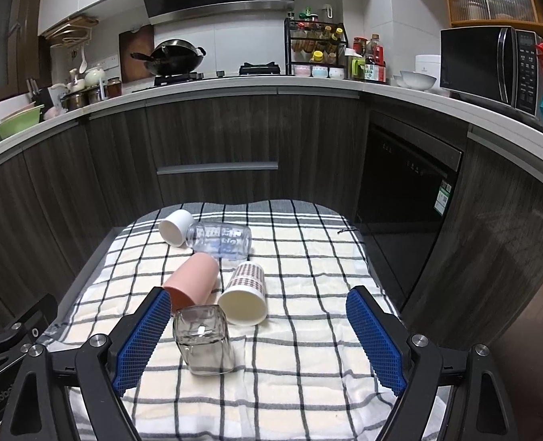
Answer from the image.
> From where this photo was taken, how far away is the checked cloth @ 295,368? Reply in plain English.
I'd say 0.288 m.
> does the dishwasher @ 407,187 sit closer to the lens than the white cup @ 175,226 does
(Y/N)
N
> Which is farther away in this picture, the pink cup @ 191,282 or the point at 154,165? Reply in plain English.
Farther: the point at 154,165
